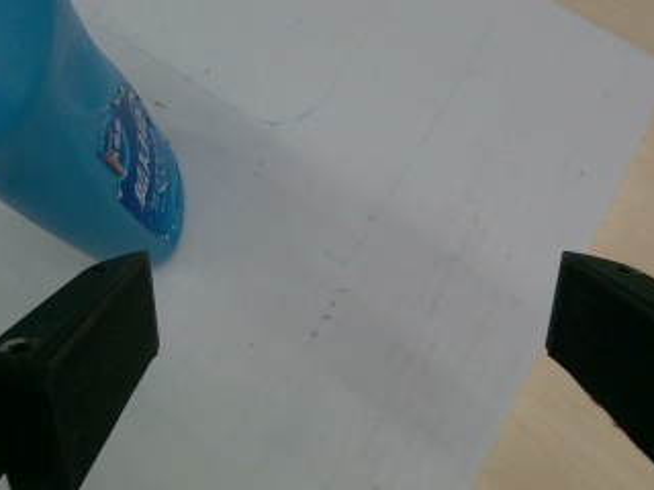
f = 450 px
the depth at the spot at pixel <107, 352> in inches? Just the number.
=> 2.9
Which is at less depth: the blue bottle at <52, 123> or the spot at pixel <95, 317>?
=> spot at pixel <95, 317>
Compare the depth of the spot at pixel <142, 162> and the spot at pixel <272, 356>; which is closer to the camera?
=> spot at pixel <142, 162>
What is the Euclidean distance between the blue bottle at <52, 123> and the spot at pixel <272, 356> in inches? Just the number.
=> 6.4
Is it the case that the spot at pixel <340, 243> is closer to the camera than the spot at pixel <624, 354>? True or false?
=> false
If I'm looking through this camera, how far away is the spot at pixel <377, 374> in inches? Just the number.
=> 9.9
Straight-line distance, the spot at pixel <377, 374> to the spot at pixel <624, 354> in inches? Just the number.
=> 7.2
